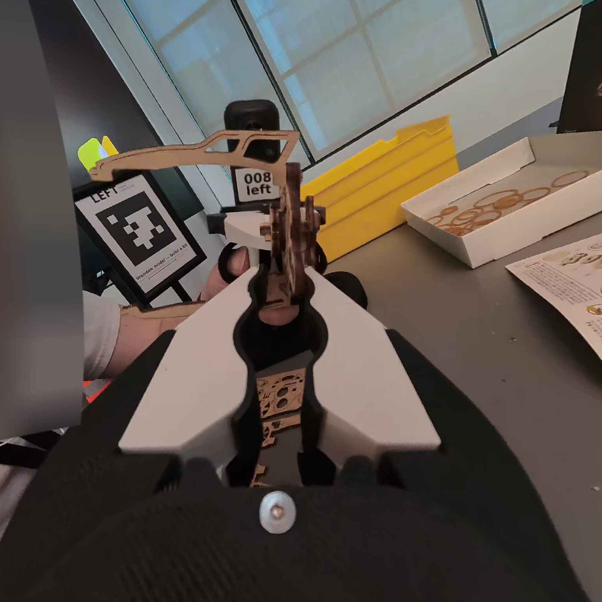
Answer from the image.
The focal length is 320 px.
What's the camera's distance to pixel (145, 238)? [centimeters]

Roughly 81.1 cm.

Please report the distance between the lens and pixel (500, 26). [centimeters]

Somewhere near 238.6 cm.

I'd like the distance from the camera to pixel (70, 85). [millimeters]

I'd say 1169 mm.

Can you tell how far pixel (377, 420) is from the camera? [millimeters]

Roughly 70 mm from the viewpoint.

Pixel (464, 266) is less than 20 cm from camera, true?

Nope.

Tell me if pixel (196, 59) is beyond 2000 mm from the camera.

Yep.

